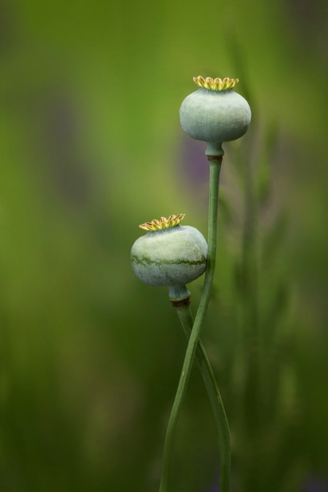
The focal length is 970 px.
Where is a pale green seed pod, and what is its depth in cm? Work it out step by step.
Pixel: (169, 253)
Edges: (131, 260), (206, 246)
Span in the image = √((206 − 131)² + (260 − 246)²) = 76 px
Physical span ≈ 3.9 cm
Distance from the camera = focal length × physical span ÷ span in the image = 970 × 3.9 ÷ 76 = 49.8 cm
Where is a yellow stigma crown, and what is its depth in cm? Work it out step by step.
Pixel: (163, 222)
Edges: (139, 227), (185, 214)
Span in the image = √((185 − 139)² + (227 − 214)²) = 48 px
Physical span ≈ 2.4 cm
Distance from the camera = focal length × physical span ÷ span in the image = 970 × 2.4 ÷ 48 = 48.5 cm
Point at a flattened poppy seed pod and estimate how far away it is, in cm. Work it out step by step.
Pixel: (215, 112)
Edges: (209, 77), (220, 147)
Span in the image = √((220 − 209)² + (147 − 77)²) = 71 px
Physical span ≈ 3.6 cm
Distance from the camera = focal length × physical span ÷ span in the image = 970 × 3.6 ÷ 71 = 49.2 cm
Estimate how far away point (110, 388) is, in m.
0.598
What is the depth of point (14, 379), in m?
0.587
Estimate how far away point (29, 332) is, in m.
0.585
